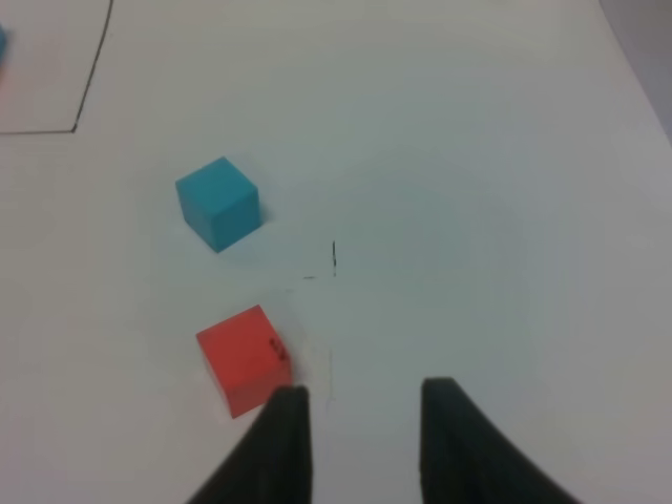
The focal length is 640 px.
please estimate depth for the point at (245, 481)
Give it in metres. 0.084
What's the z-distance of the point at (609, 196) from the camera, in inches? 19.4
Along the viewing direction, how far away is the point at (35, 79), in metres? 0.547
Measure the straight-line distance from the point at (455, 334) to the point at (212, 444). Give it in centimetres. 16.4
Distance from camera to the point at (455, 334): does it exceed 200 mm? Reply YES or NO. YES
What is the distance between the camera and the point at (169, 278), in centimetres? 42.9
